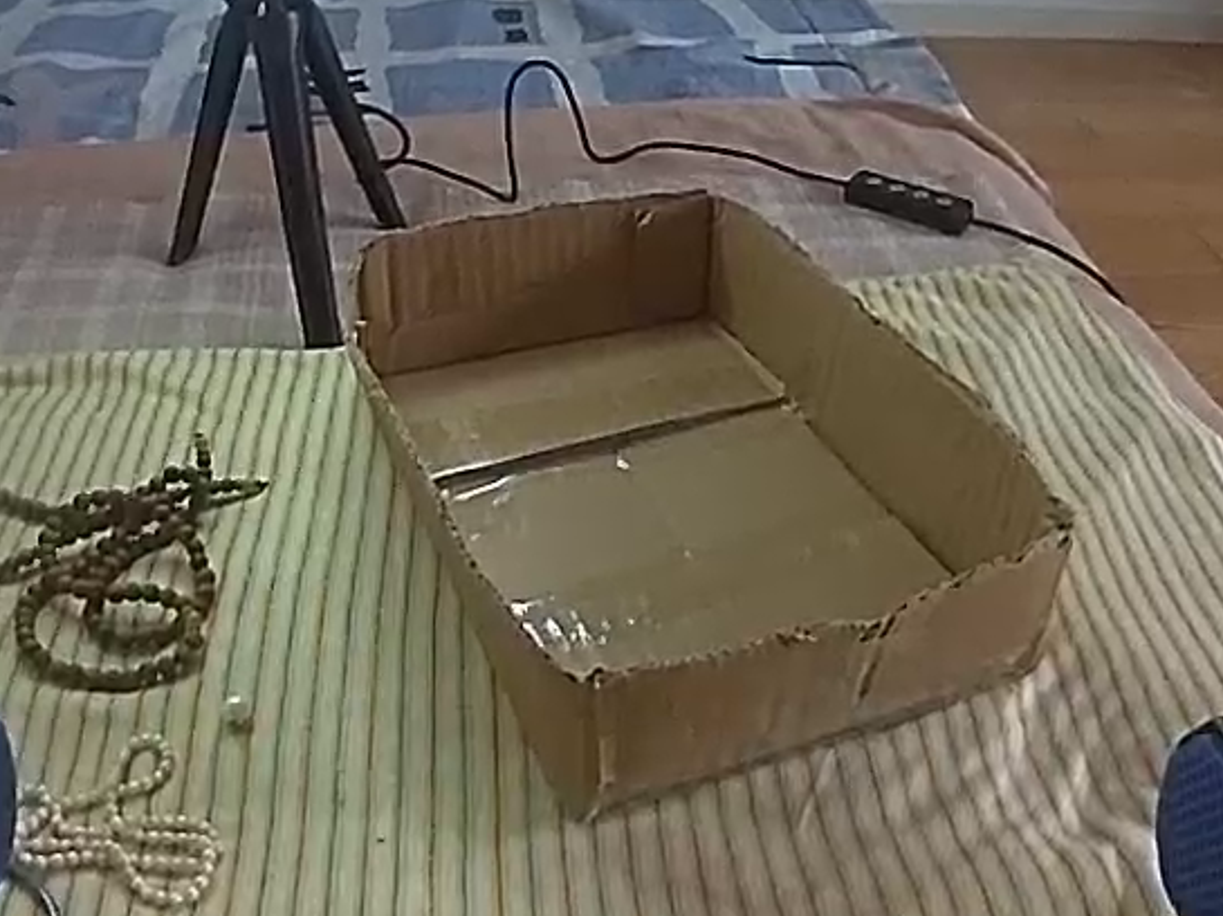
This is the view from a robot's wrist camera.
The cardboard box at <732, 528> is roughly 18.8 cm across.
